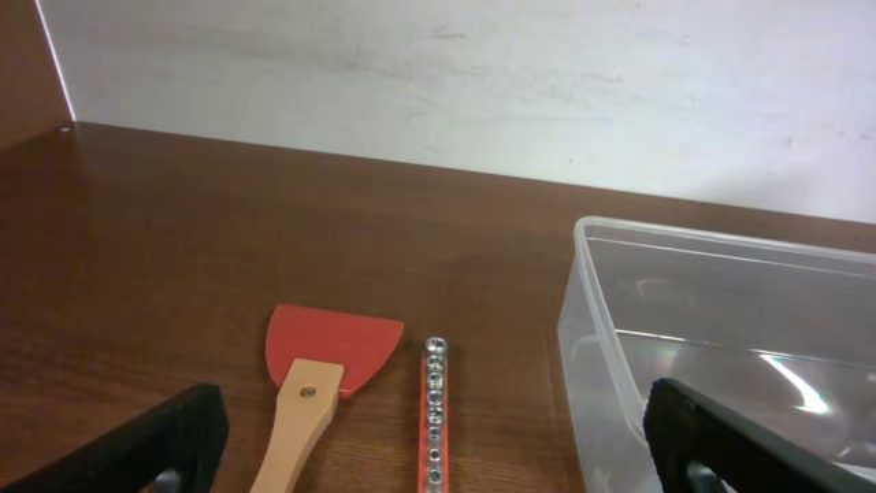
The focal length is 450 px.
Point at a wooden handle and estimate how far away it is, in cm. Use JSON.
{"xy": [311, 384], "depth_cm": 27.7}
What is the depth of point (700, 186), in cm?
61.2
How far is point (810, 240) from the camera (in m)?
0.561
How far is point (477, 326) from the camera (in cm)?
36.3
